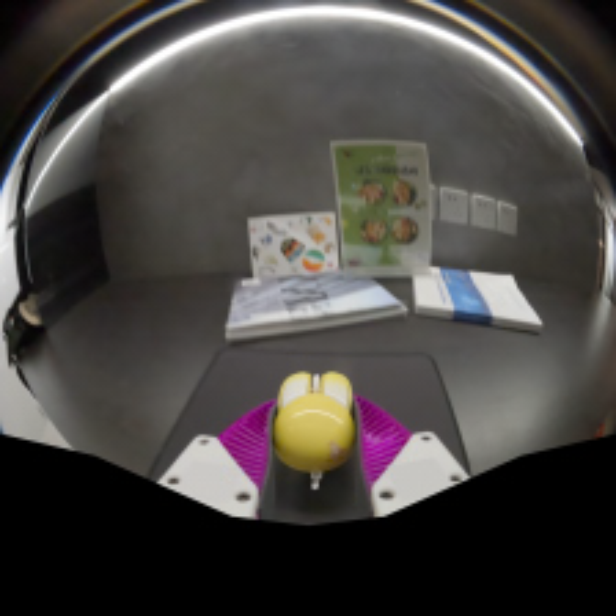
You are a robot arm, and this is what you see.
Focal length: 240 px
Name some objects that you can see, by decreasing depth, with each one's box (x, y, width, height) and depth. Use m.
- white patterned card: [248, 212, 90, 66]; 0.558 m
- white wall socket: [440, 187, 28, 39]; 0.493 m
- white wall socket: [470, 195, 28, 36]; 0.480 m
- green poster card: [330, 140, 102, 138]; 0.445 m
- white book: [226, 272, 181, 69]; 0.416 m
- blue and white book: [412, 267, 130, 66]; 0.393 m
- black mat: [151, 349, 317, 173]; 0.246 m

